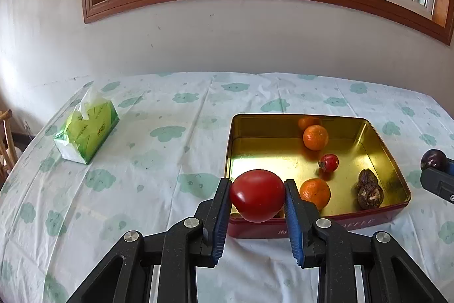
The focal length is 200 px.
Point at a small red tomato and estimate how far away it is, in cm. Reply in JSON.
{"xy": [256, 191], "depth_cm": 10.2}
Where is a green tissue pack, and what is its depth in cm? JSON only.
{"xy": [93, 118], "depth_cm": 29.3}
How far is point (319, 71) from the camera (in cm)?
67.1
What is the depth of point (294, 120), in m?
0.329
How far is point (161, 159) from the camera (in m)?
0.299
